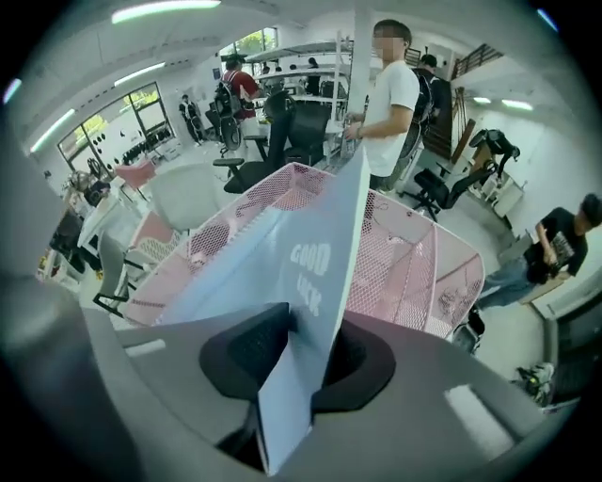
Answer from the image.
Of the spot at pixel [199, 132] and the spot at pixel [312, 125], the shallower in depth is the spot at pixel [312, 125].
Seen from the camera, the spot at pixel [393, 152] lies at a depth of 2.3ft.
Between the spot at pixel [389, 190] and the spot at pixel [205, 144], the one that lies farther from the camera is the spot at pixel [205, 144].
